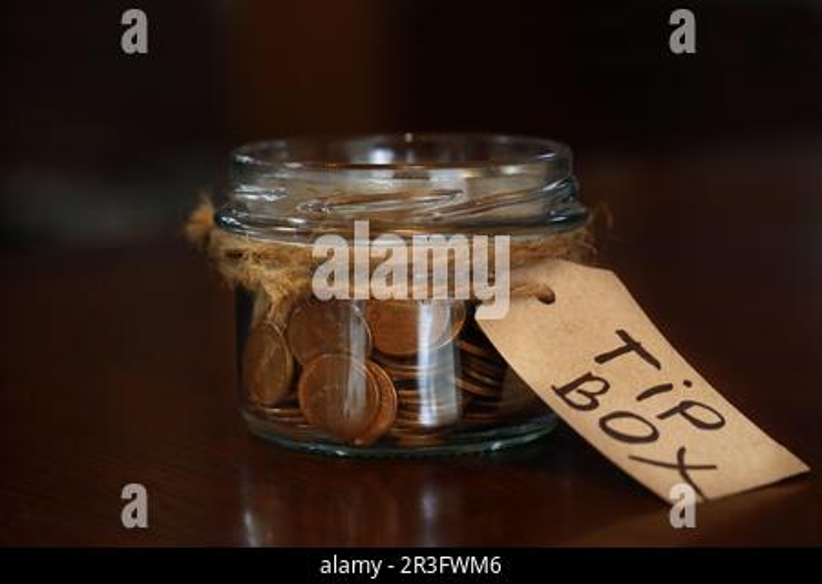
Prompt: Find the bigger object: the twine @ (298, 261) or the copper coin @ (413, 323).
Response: It's the twine.

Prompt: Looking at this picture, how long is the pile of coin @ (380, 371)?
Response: I'd say 59 millimeters.

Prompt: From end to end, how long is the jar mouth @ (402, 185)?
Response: About 73 millimeters, I think.

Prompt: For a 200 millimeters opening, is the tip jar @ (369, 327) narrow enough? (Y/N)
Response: Y.

